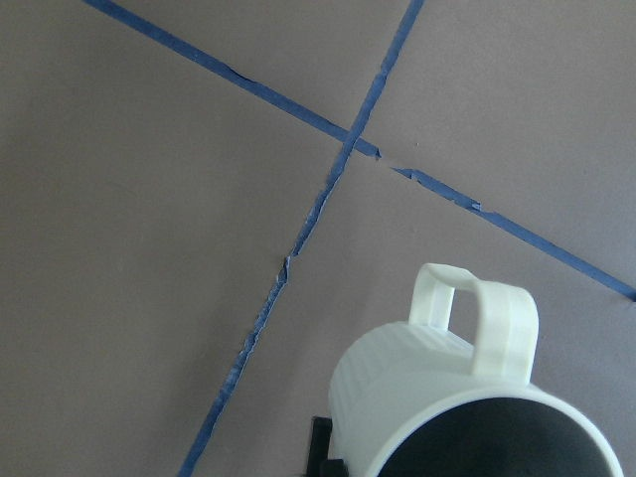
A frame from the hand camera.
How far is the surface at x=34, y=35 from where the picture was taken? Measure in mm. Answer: 326 mm, roughly.
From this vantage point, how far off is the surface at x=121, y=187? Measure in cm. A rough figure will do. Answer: I'd estimate 34 cm.
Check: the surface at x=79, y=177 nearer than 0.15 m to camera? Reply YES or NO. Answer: NO
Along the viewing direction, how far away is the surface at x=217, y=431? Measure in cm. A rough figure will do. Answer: 36 cm or so.
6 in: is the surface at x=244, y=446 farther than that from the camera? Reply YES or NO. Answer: YES
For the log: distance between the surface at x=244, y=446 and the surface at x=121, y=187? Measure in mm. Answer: Straight line: 221 mm.
